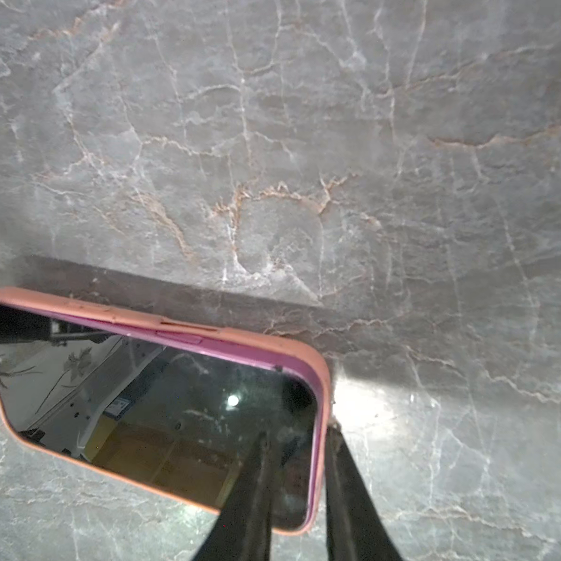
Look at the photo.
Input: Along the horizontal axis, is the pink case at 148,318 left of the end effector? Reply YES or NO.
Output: YES
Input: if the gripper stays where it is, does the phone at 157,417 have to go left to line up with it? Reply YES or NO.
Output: NO
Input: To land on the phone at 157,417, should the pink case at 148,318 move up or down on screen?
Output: down
